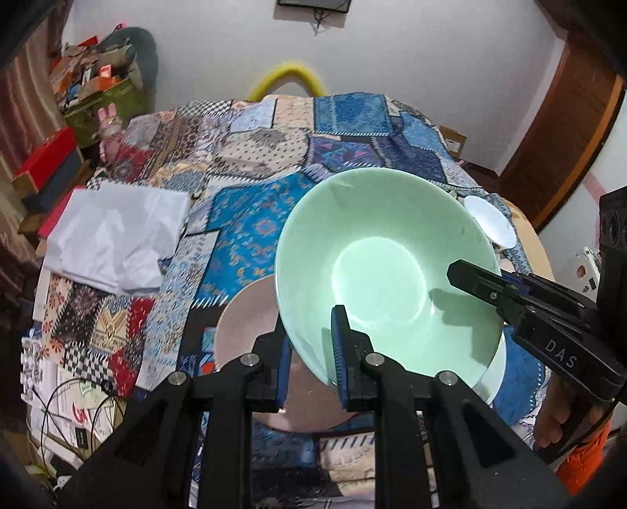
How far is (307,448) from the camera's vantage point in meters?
0.182

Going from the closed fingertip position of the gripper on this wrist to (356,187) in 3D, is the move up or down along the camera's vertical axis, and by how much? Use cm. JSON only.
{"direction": "up", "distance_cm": 7.8}

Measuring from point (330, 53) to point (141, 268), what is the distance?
1.497 m

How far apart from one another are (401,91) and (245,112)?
1.242m

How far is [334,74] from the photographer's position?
4.001 feet

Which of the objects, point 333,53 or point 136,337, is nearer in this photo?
point 136,337

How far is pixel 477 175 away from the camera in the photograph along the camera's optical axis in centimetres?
188.5

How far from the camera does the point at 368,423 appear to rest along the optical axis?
20.0cm

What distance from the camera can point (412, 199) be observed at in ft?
0.528

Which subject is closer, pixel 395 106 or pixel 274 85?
pixel 395 106

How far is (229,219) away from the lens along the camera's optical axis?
0.374m

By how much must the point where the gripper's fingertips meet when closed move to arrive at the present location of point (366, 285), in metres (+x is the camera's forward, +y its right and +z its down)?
(0.031, 0.036, -0.013)

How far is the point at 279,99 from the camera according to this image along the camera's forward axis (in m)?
0.740

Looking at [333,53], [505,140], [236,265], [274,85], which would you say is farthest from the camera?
[505,140]

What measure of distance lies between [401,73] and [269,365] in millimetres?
1780

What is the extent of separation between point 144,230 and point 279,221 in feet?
1.150

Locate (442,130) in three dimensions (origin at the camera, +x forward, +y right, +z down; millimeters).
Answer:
(1309, 864, -832)

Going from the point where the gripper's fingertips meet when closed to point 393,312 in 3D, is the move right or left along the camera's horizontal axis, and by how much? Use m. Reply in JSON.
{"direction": "right", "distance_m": 0.055}

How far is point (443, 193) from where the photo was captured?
0.152 meters

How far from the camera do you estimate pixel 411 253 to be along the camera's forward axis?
17.5cm

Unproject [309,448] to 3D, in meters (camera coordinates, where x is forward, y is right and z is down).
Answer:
(0.182, -0.005, 0.195)

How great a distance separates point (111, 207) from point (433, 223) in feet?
2.215

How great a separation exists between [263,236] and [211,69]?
1451 mm

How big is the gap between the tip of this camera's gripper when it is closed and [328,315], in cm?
1.2

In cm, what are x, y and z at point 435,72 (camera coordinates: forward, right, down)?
(116.6, 84.6, -126.4)

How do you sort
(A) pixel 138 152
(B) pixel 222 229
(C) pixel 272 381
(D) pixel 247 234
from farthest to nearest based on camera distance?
(A) pixel 138 152 → (B) pixel 222 229 → (D) pixel 247 234 → (C) pixel 272 381

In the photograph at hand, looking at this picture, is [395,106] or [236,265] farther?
[395,106]
